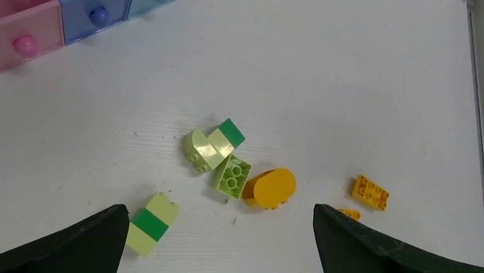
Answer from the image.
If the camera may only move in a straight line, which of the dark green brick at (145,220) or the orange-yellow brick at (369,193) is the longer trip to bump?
the orange-yellow brick

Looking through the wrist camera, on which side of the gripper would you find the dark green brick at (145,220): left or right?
left

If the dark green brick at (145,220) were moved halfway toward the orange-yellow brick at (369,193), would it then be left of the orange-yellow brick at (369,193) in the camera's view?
yes

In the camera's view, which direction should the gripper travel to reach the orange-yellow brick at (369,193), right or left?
right

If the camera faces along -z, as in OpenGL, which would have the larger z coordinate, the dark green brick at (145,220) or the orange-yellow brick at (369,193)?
the dark green brick

